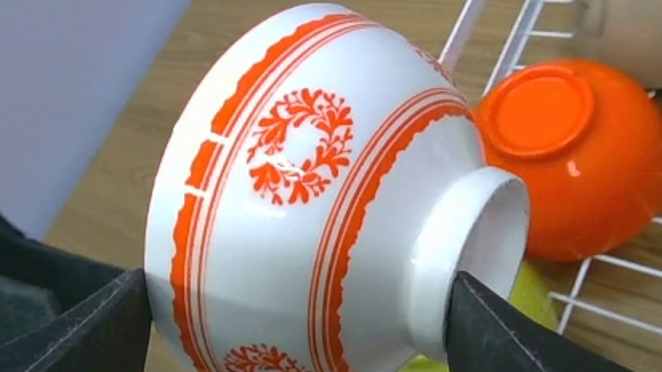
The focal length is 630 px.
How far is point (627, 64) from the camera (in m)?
0.332
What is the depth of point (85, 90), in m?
0.719
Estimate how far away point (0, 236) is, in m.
0.279
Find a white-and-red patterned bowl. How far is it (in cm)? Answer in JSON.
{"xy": [327, 193], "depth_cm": 12.7}
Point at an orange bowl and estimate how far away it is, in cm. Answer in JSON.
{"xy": [569, 125], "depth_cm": 29.0}
